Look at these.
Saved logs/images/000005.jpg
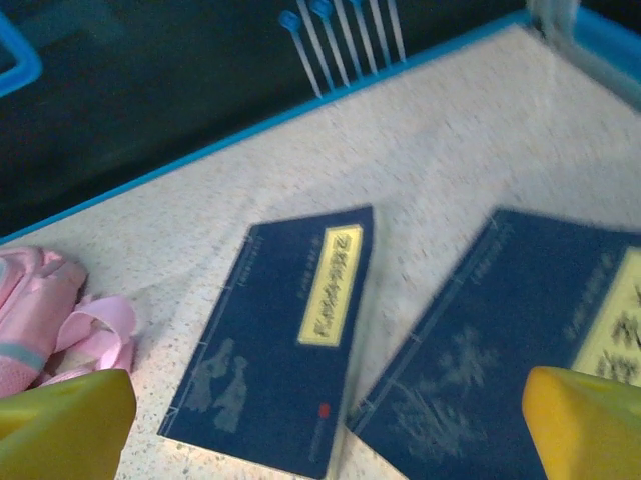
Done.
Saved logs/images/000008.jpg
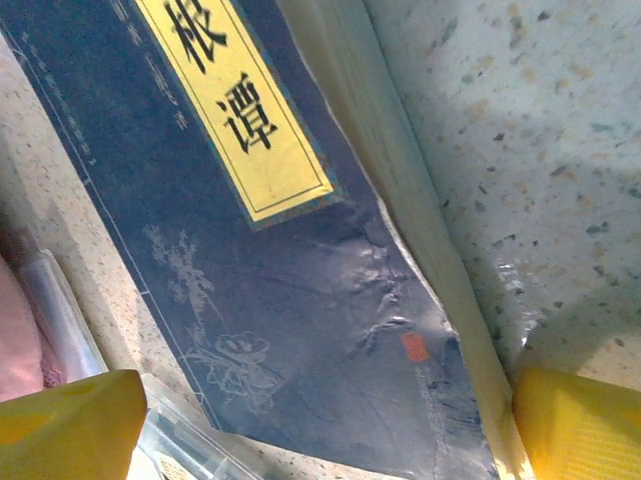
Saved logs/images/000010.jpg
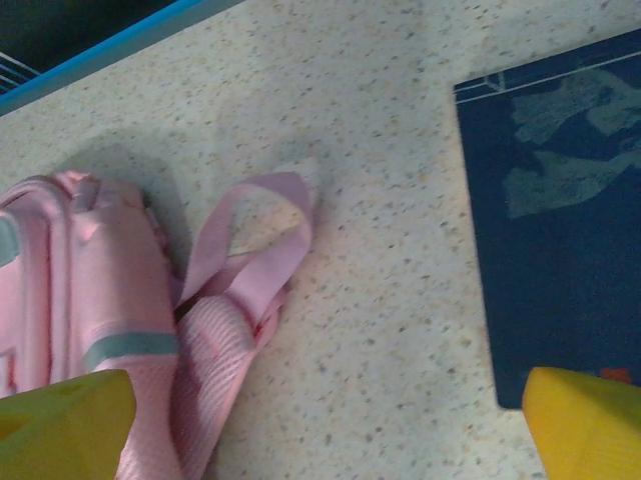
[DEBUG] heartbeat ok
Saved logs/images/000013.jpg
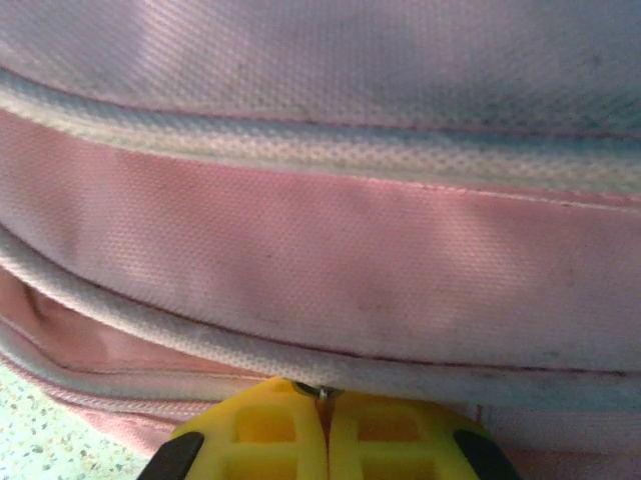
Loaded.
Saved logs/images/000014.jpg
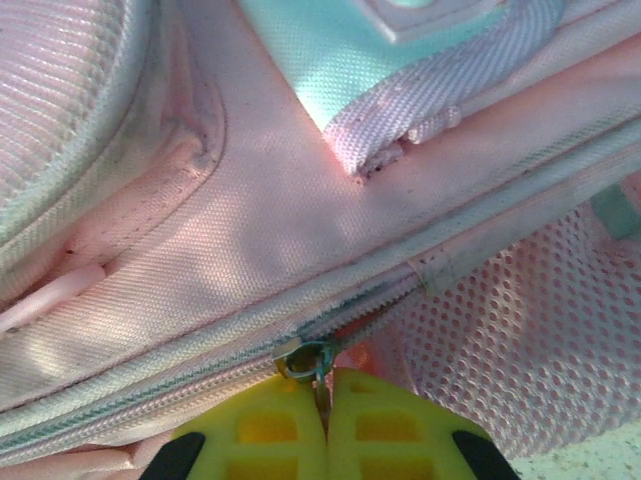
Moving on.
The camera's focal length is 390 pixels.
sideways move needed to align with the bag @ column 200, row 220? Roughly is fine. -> 3 centimeters to the left or so.
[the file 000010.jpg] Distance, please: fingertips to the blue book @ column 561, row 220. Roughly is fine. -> Something like 11 centimeters.
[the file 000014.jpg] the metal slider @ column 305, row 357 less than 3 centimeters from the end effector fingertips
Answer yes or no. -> Yes
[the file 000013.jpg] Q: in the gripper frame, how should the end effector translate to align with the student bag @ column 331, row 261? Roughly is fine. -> Needs 0 centimeters to the right and 4 centimeters up to point at the student bag @ column 331, row 261.
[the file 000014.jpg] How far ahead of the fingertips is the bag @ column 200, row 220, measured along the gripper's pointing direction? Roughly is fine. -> 1 centimeter.
